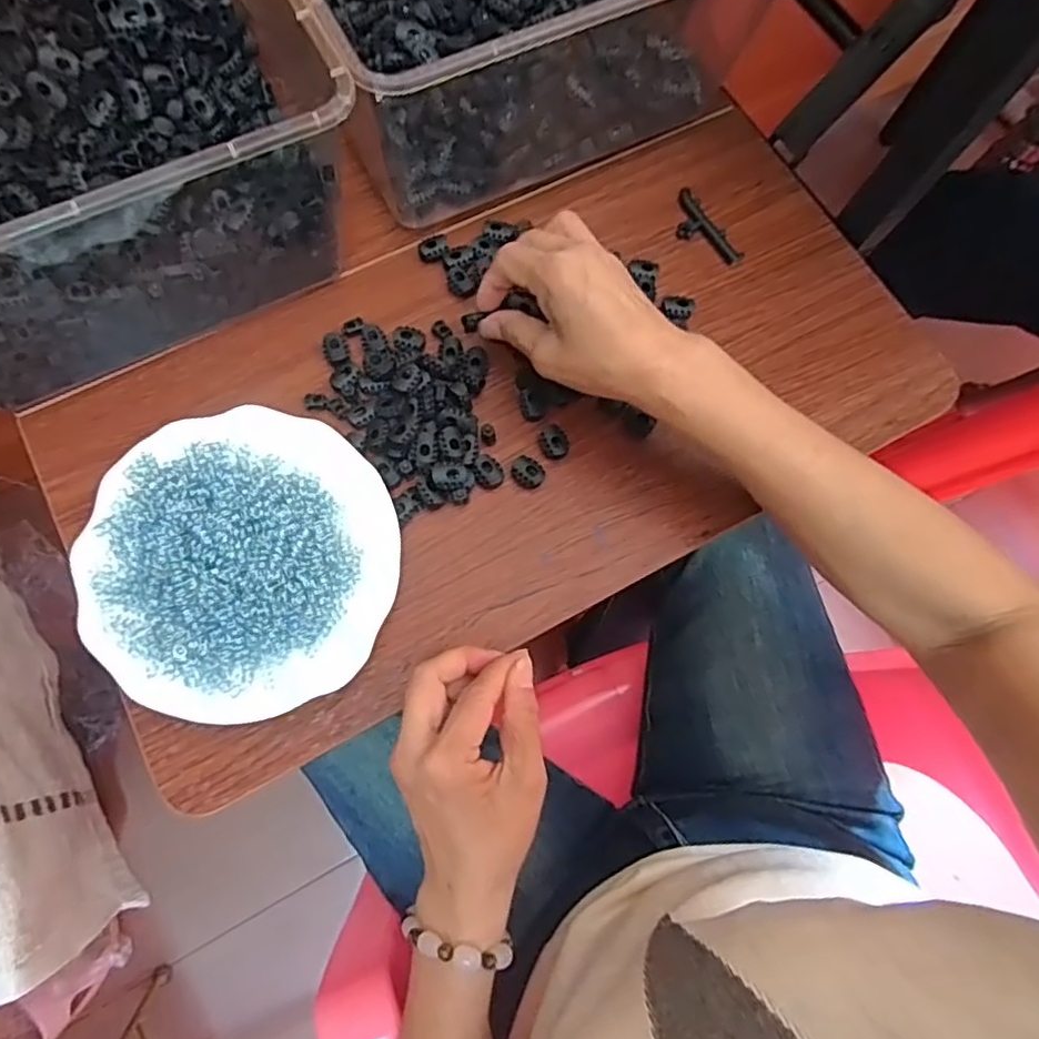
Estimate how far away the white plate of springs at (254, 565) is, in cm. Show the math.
Endpoints: (69, 565), (401, 565)
True size ≈ 20.2 cm
Size in the image = 401 - 69 = 332 px
Focal length ≈ 650 px
Depth = focal length · true size / size in the image = 650 · 20.2 / 332 = 39.5 cm
